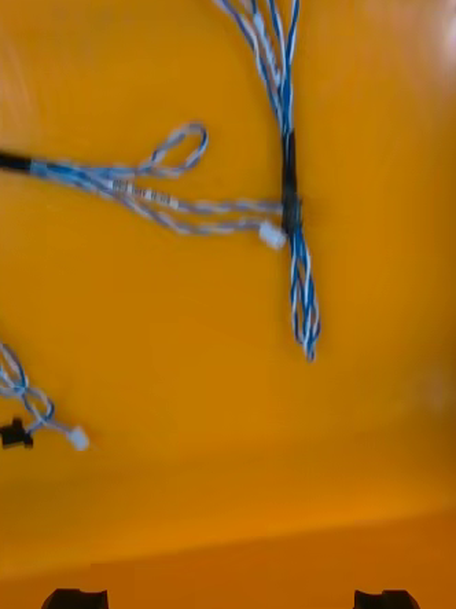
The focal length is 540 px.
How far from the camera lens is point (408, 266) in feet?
0.631

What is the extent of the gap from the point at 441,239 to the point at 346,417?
7.5cm

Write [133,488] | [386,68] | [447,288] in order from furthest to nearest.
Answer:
[133,488]
[447,288]
[386,68]

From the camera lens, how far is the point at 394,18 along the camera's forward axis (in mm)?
169

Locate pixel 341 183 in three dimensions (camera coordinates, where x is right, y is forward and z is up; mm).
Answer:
(38, 183, 40)

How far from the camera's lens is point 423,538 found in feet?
0.714

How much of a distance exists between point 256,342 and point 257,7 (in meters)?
0.107

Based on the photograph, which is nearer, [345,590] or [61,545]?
[345,590]

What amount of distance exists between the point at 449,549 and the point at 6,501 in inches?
7.14

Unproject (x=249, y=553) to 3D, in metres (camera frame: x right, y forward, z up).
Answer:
(0.009, 0.224, -0.106)

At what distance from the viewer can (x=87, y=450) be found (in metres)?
0.210

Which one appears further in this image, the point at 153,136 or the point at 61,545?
the point at 61,545

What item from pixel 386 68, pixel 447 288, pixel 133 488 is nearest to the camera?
pixel 386 68

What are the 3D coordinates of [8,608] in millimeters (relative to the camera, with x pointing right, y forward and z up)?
(-91, 215, -126)

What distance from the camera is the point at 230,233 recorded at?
0.186 m

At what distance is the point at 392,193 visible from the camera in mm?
185

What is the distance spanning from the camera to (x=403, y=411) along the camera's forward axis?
210 millimetres

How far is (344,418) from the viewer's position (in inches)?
8.28

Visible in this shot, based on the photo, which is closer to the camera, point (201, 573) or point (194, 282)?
point (194, 282)

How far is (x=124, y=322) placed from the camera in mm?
194

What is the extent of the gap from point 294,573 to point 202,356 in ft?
0.320

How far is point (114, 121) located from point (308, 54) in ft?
0.208

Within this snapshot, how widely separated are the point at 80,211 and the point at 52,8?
59 mm
